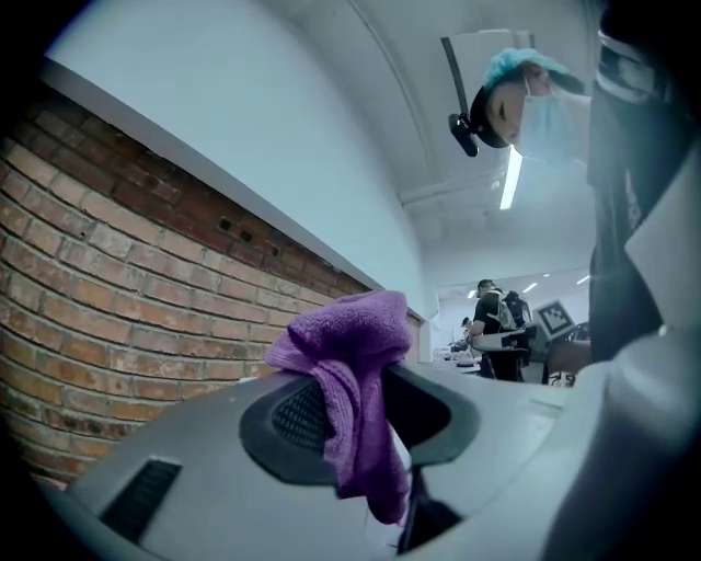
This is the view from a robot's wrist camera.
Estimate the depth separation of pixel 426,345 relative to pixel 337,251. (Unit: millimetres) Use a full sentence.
Relative to pixel 337,251, pixel 426,345 is further back by 2149 millimeters.
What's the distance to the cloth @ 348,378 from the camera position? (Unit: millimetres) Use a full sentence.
The image puts the cloth @ 348,378 at a depth of 87 millimeters.
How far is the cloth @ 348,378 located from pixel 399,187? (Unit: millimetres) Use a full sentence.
The distance of the cloth @ 348,378 from pixel 399,187 is about 2499 millimeters.
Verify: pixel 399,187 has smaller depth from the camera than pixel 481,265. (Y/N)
Y
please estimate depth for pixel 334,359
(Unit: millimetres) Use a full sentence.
The camera is separated from pixel 334,359 by 90 millimeters.
